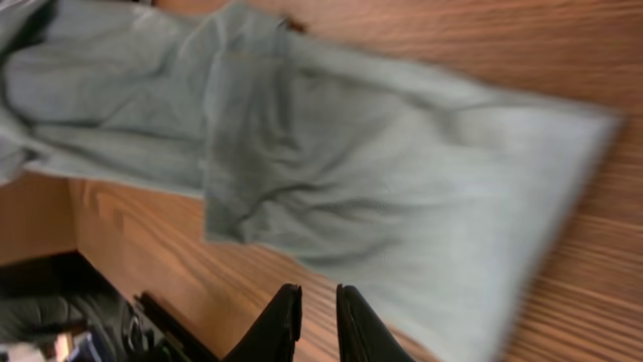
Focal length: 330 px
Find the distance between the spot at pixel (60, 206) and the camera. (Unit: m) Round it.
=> Approximately 0.74 m.
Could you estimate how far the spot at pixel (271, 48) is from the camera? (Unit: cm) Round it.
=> 24 cm or so.
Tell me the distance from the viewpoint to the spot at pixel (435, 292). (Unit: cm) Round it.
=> It's about 19 cm away.
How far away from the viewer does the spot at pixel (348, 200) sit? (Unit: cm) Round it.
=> I'd estimate 22 cm.
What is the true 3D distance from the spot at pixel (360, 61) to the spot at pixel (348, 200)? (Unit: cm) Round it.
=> Roughly 9 cm in a straight line.
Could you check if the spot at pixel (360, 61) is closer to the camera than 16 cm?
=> No
